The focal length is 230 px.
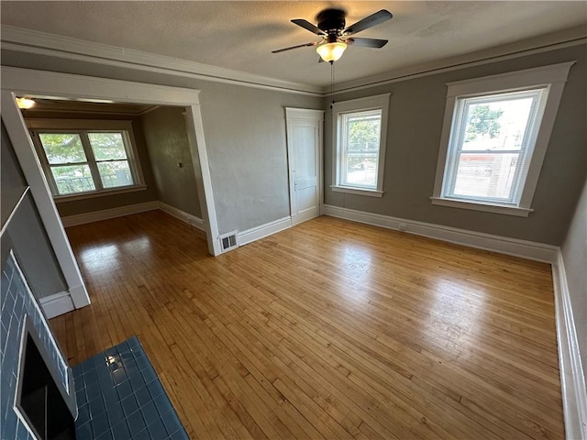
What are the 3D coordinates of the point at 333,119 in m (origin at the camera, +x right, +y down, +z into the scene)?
(0.79, -1.98, 4.62)

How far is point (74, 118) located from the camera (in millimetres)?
4953

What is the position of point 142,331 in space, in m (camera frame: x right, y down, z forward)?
(-1.40, 1.04, 2.18)

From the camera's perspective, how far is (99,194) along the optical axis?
548cm

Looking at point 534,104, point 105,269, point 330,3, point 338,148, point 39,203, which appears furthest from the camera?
point 338,148

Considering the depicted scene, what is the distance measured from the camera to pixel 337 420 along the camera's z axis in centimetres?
142

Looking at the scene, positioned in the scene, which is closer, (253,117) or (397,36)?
(397,36)

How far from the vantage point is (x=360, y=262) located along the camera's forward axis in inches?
126

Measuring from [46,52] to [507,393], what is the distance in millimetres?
4479

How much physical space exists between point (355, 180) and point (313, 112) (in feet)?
5.12

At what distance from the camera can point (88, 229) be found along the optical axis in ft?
16.3

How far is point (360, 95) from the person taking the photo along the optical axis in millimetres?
4133

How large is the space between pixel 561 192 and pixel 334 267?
2.80 meters

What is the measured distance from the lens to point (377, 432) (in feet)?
4.46

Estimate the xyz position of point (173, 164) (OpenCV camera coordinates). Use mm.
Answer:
(-2620, -1214, 5129)

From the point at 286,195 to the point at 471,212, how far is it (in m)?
2.96

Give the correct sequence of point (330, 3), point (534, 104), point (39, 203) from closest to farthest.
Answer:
point (330, 3) < point (39, 203) < point (534, 104)

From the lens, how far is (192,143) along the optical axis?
317cm

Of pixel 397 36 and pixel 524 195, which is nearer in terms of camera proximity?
pixel 397 36

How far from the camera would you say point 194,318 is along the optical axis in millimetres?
2305

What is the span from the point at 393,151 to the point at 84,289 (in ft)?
15.1

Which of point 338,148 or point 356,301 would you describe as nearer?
point 356,301

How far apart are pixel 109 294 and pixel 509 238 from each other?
5152mm
